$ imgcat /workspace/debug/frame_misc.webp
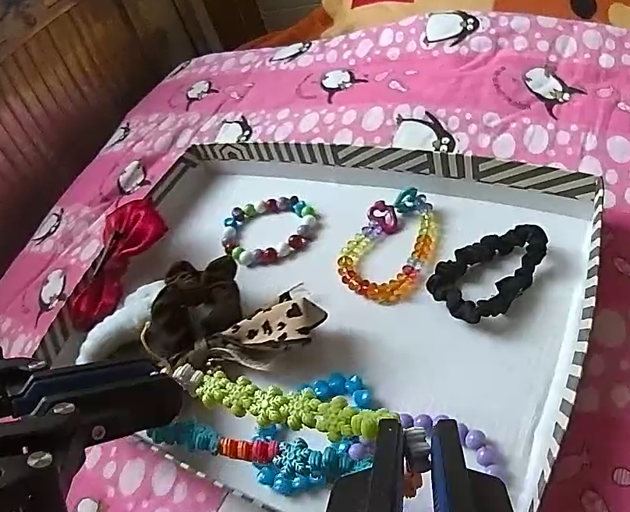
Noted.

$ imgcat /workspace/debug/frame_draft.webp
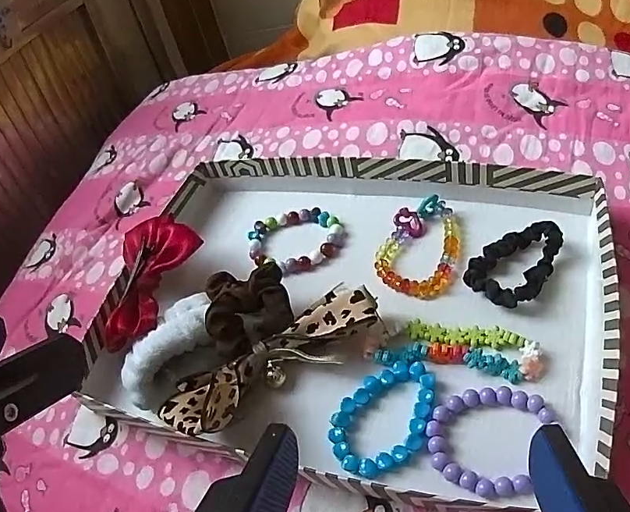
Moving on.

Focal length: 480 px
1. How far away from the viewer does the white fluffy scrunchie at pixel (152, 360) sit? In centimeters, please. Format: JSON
{"estimate_cm": 26.9}
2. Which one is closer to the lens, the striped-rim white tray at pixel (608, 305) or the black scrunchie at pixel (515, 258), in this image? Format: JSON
{"estimate": "striped-rim white tray"}
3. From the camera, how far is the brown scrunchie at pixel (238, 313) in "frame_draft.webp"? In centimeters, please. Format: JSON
{"estimate_cm": 28.4}
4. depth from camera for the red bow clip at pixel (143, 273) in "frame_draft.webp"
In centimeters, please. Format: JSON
{"estimate_cm": 31.9}
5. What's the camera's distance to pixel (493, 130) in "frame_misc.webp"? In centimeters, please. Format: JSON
{"estimate_cm": 32.8}
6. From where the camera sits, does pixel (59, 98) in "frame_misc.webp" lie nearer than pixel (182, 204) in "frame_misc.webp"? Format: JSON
{"estimate": false}
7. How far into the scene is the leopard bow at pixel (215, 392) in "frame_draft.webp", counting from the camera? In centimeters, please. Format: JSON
{"estimate_cm": 25.2}
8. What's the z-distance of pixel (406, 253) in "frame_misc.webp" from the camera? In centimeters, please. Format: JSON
{"estimate_cm": 29.0}
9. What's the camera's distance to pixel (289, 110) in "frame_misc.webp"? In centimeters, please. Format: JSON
{"estimate_cm": 43.9}
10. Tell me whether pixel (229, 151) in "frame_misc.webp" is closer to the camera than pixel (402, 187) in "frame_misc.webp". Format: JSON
{"estimate": false}
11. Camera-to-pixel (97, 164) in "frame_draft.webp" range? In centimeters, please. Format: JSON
{"estimate_cm": 53.4}
